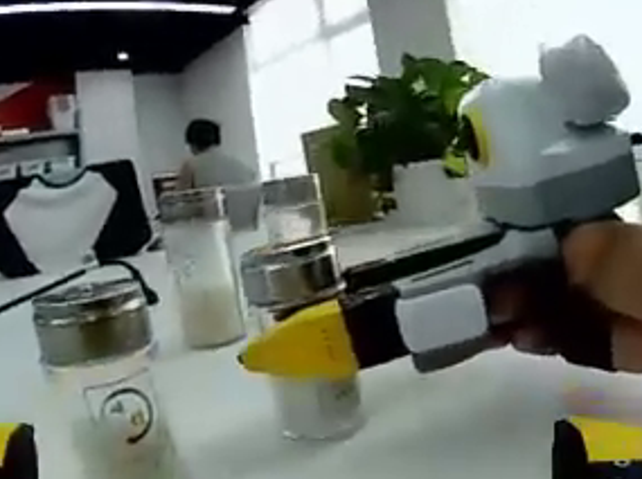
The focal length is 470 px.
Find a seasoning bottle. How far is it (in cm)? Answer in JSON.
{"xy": [291, 208], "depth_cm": 41.2}
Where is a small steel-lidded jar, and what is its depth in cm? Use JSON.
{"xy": [296, 275], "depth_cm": 20.0}
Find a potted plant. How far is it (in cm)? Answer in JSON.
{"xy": [397, 133], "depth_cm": 96.8}
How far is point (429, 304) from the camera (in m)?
0.159
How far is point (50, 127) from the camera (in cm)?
463.7
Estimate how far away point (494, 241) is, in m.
0.210
